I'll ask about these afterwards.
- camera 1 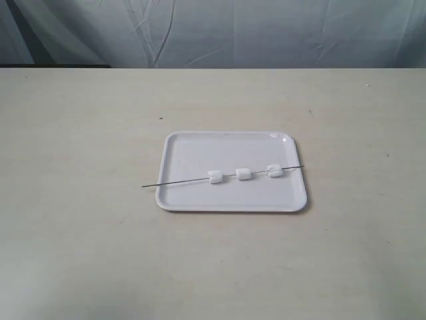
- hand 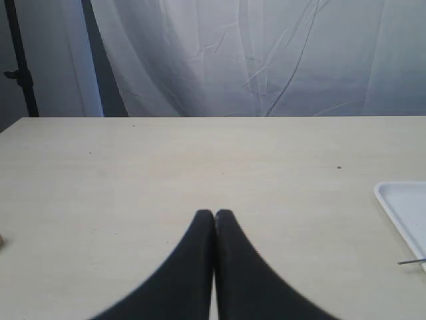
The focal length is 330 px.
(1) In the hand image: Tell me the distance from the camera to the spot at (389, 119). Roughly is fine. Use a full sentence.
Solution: The picture puts the spot at (389, 119) at a depth of 67 cm.
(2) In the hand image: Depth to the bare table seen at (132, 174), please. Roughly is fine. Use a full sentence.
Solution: The bare table seen at (132, 174) has a depth from the camera of 50 cm.
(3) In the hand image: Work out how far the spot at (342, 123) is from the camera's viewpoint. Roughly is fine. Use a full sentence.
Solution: From where the picture was taken, the spot at (342, 123) is about 66 cm away.
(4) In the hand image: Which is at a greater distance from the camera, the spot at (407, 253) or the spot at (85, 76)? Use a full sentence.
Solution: Comparing the spot at (407, 253) with the spot at (85, 76), the object at greater depth is the spot at (85, 76).
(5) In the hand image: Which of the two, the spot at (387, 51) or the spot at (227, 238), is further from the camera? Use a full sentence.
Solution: Looking at the spot at (387, 51) and the spot at (227, 238), the one further back is the spot at (387, 51).
